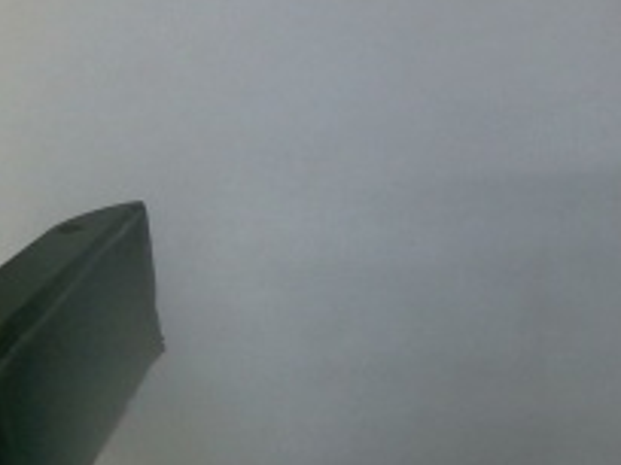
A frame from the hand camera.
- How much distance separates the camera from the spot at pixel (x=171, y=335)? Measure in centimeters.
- Approx. 15.1 cm.
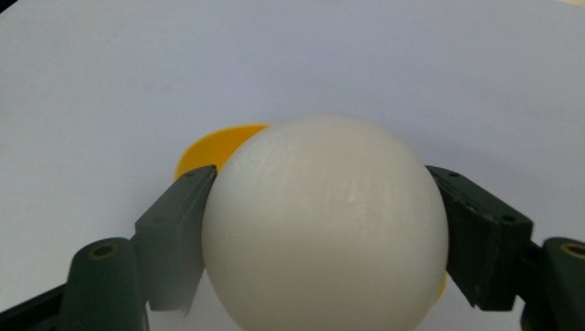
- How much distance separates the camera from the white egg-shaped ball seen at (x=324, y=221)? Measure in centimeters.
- Approx. 6.5 cm.
